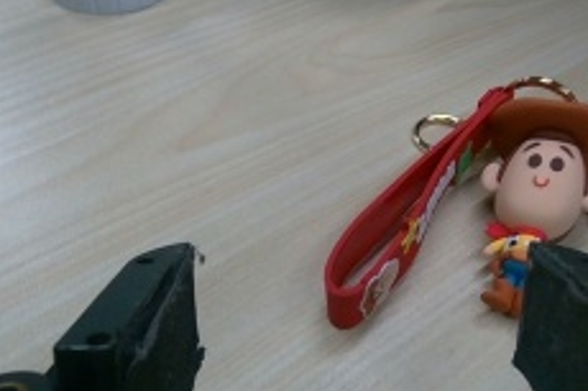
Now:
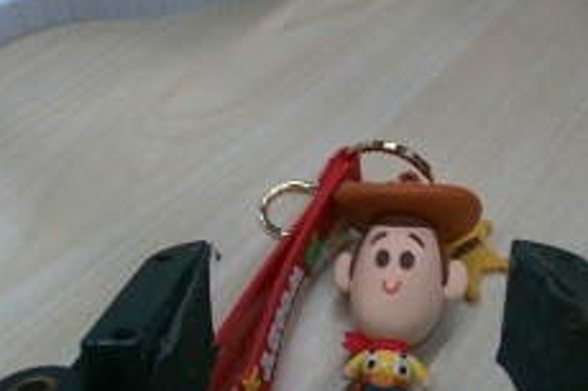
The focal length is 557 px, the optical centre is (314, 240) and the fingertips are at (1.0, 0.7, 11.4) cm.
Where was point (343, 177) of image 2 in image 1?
[500, 103]
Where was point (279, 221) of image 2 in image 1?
[429, 140]
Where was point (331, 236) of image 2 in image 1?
[478, 154]
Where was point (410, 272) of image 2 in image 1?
[559, 173]
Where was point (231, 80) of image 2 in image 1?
[392, 38]
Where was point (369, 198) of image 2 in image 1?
[528, 111]
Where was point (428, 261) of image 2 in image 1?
[575, 170]
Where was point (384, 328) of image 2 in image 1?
[530, 216]
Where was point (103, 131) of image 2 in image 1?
[280, 55]
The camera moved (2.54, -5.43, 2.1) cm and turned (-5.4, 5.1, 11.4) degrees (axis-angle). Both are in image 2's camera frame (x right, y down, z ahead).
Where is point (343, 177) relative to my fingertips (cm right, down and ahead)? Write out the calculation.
Match in image 1: (500, 103)
Lens distortion: small
With the camera's turn undone = (500, 103) rotated by (5.4, -5.1, -11.4) degrees = (416, 20)
Parallax in y = 20 − 177 = -157 px
Pixels from centre = 20 − 240 = -220 px
Depth = (focal length × move down − pixels from centre × move ahead) ÷ parallax = (557 × (-5.43) − (-220) × 2.1) ÷ (-157) = (-3024.51 − (-462)) ÷ (-157) = -2562.51 ÷ (-157) = 16.3 cm
Right of the camera = (x − centre x) × depth ÷ focal length = (343 − 314) × 16.3 ÷ 557 = 0.8 cm
Down from the camera = (y − centre y) × depth ÷ focal length = (177 − 240) × 16.3 ÷ 557 = -1.8 cm
Offset = (right, down, depth) − fingertips = (0.8, -1.8, 16.3) − (1.0, 0.7, 11.4) = (-0.2, -2.5, 4.9) cm
Between the fingers? no
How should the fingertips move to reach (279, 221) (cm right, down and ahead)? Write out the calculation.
Match in image 1: (429, 140)
Lens distortion: small
With the camera's turn undone = (429, 140) rotated by (5.4, -5.1, -11.4) degrees = (353, 70)
Parallax in y = 70 − 221 = -151 px
Pixels from centre = 70 − 240 = -170 px
Depth = (focal length × move down − pixels from centre × move ahead) ÷ parallax = (557 × (-5.43) − (-170) × 2.1) ÷ (-151) = (-3024.51 − (-357)) ÷ (-151) = -2667.51 ÷ (-151) = 17.7 cm
Right of the camera = (x − centre x) × depth ÷ focal length = (279 − 314) × 17.7 ÷ 557 = -1.1 cm
Down from the camera = (y − centre y) × depth ÷ focal length = (221 − 240) × 17.7 ÷ 557 = -0.6 cm
Offset = (right, down, depth) − fingertips = (-1.1, -0.6, 17.7) − (1.0, 0.7, 11.4) = (-2.1, -1.3, 6.3) cm
Between the fingers? no
